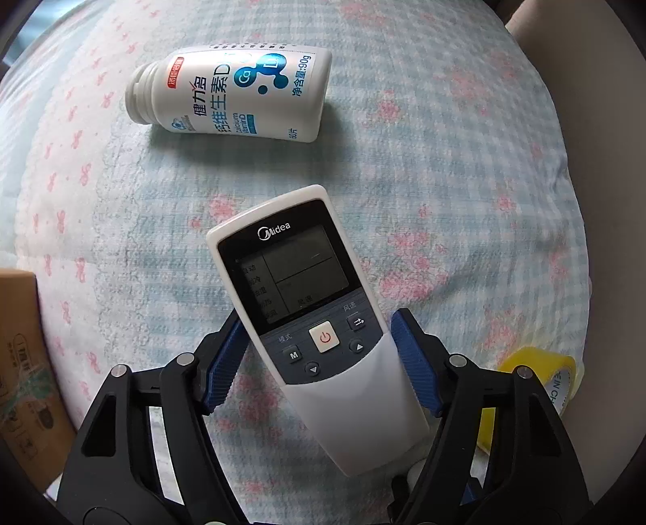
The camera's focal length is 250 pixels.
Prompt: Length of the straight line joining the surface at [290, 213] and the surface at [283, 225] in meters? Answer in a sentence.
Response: The surface at [290, 213] and the surface at [283, 225] sit about 0.005 meters from each other.

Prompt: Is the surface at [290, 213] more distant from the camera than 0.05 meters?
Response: Yes.

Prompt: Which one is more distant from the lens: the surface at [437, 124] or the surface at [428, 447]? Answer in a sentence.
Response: Checking the surface at [437, 124] against the surface at [428, 447], the farther from the camera turns out to be the surface at [437, 124].

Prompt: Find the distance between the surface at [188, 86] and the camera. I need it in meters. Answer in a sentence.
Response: The surface at [188, 86] appears at a camera distance of 0.096 meters.

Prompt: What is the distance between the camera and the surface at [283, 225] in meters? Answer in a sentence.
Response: The surface at [283, 225] appears at a camera distance of 0.093 meters.

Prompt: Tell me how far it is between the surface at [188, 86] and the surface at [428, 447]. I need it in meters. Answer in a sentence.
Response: The distance separating the surface at [188, 86] and the surface at [428, 447] is roughly 0.274 meters.

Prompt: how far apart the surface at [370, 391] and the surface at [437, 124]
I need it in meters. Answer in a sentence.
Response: The actual distance between the surface at [370, 391] and the surface at [437, 124] is close to 0.189 meters.

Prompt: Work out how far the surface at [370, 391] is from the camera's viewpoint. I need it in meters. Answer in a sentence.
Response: The surface at [370, 391] sits 0.096 meters from the camera.

